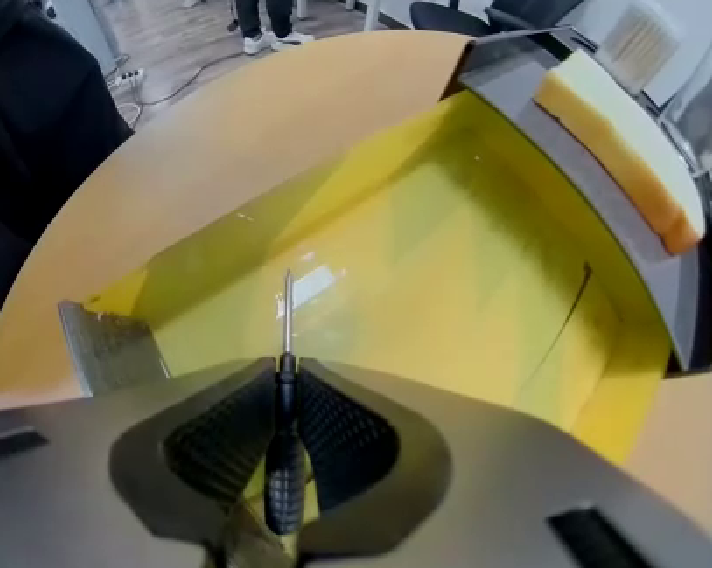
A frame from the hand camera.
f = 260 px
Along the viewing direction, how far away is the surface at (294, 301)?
Maybe 0.129 m.
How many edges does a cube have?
Twelve edges
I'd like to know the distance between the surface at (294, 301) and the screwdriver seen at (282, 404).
Best guess: 0.048 m.
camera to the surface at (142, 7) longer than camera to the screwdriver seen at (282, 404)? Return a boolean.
true
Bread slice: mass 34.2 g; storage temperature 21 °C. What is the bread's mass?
The bread's mass is 34.2 g.
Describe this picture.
A gripper holds a small tool with a black handle over an open yellow container on a round wooden table, with a slice of bread on a grey surface nearby.
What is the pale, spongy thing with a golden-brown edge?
A slice of bread
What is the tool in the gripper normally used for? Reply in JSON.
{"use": "turning screws"}
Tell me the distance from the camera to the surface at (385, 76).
Roughly 0.194 m.
